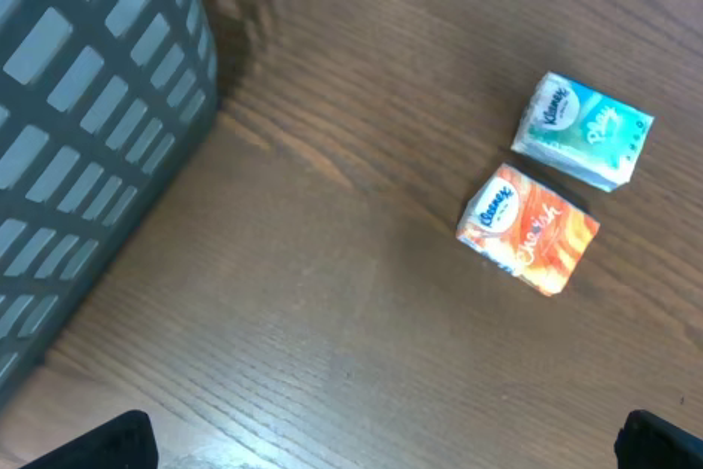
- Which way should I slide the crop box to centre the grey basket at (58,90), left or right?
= left
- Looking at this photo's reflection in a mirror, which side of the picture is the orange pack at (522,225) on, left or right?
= left
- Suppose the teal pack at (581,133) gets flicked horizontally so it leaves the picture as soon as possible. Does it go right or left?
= right
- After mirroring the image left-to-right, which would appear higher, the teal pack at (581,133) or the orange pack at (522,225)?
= the teal pack
